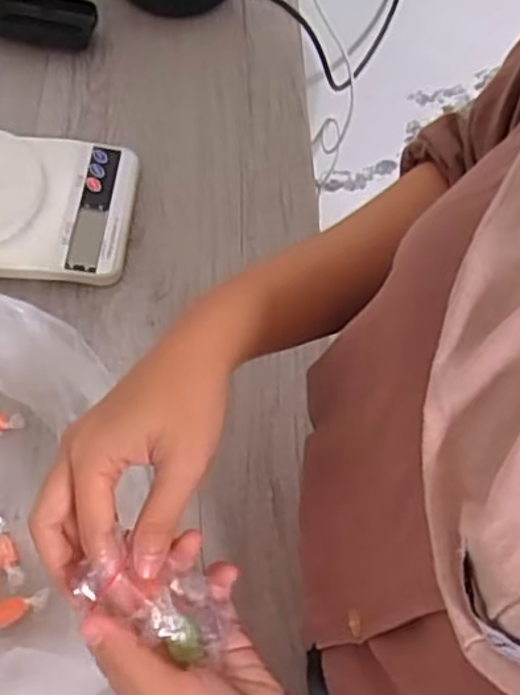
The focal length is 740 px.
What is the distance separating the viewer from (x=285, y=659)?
0.44m

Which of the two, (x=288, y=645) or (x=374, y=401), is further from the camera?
(x=288, y=645)

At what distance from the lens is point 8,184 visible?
57.5 cm

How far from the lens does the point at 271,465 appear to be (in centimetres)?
49.6

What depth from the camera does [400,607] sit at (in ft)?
0.86

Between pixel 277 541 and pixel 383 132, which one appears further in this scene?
pixel 383 132

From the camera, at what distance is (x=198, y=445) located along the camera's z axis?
1.077ft

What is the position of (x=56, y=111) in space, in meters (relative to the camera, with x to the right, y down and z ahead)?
(-0.177, -0.206, 0.643)

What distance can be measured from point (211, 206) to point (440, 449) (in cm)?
41.7

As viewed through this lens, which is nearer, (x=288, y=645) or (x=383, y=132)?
(x=288, y=645)

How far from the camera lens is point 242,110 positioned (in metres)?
0.66

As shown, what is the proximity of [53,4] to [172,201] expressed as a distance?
0.841 ft

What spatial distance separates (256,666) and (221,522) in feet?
0.46

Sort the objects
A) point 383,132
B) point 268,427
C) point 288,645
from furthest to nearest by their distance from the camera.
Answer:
point 383,132 > point 268,427 > point 288,645

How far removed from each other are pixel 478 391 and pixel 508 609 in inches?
2.43

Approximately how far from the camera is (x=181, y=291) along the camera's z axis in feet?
1.83

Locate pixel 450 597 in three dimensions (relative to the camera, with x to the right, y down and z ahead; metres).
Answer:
(0.056, 0.073, 0.215)

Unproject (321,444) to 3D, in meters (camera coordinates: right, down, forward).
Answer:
(0.031, 0.048, 0.366)

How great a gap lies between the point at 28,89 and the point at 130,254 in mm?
211

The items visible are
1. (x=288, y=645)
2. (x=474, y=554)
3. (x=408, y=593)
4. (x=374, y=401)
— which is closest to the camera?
(x=474, y=554)

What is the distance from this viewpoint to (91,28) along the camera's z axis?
0.69 metres

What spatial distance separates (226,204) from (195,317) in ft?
0.94

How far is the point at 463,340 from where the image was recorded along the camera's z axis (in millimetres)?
221
